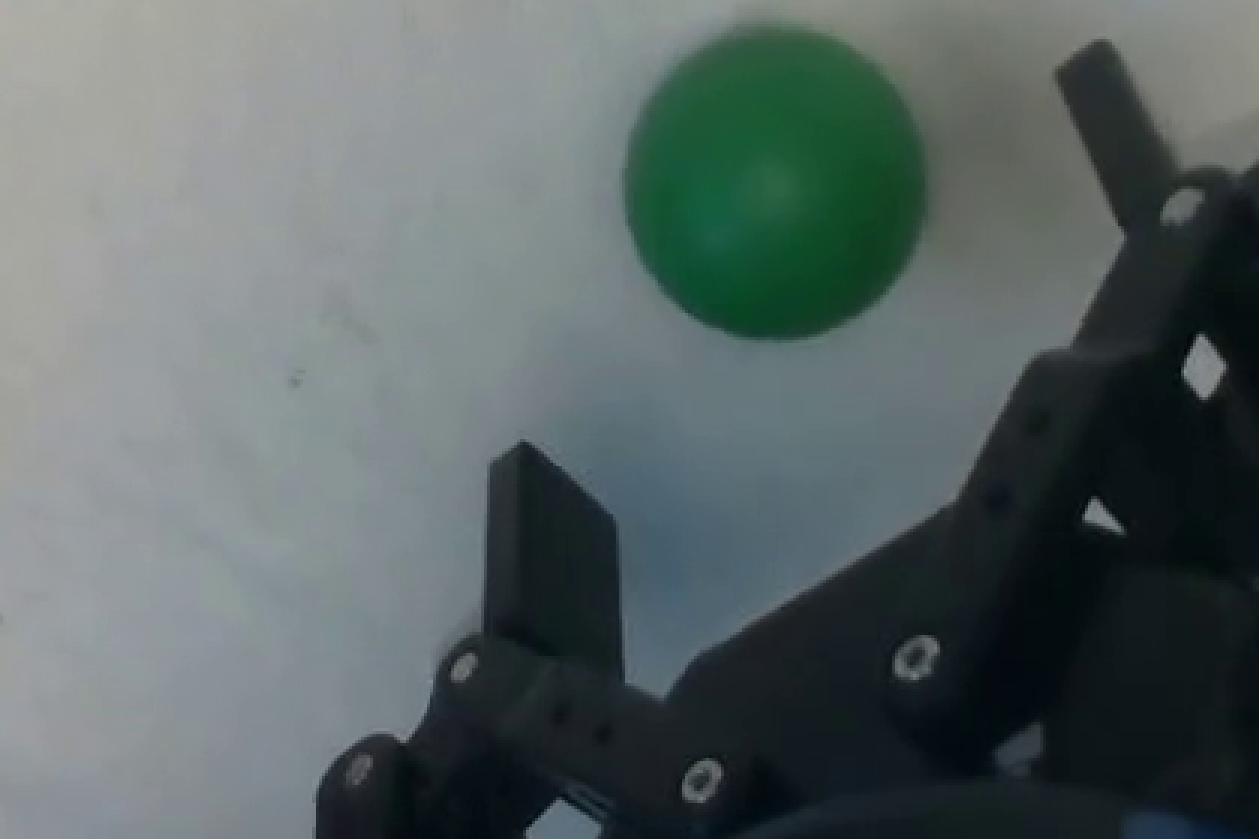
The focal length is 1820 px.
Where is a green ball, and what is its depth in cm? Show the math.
Position in the image: (776, 181)
Endpoints: (775, 25), (775, 338)
Span in the image = 338 − 25 = 313 px
Actual span ≈ 4.4 cm
Distance = focal length × actual span / span in the image = 1820 × 4.4 / 313 = 25.6 cm
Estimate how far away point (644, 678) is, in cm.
36.6
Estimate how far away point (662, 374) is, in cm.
31.6
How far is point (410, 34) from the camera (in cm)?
27.3
